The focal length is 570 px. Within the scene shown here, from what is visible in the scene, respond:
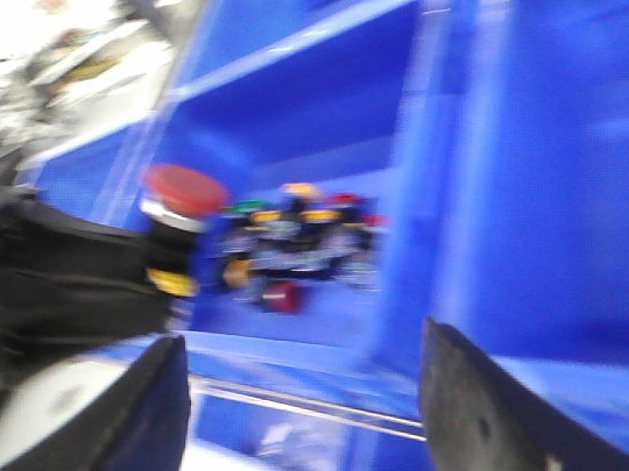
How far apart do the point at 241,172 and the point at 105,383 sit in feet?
2.284

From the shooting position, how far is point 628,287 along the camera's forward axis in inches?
15.90

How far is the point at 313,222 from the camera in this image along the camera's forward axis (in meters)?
0.619

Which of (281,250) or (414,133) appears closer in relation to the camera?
(414,133)

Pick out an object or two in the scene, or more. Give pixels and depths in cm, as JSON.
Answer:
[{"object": "blue bin", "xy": [308, 102], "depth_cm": 62.5}]

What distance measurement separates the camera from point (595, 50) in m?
0.465

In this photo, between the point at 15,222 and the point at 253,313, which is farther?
the point at 253,313

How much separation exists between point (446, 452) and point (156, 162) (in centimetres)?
64.6

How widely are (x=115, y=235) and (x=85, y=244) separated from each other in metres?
0.014

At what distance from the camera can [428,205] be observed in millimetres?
393

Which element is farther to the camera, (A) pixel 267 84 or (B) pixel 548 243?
(A) pixel 267 84

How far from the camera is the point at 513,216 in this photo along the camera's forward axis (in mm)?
364

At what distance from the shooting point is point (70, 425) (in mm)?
82

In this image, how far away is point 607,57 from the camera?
1.536 feet

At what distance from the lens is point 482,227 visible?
33.6 cm

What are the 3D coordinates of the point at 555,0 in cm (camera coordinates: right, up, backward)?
(18.0, 17.7, -43.1)

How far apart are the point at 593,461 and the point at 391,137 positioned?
22.88 inches

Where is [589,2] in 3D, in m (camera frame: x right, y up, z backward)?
(0.204, 0.173, -0.426)
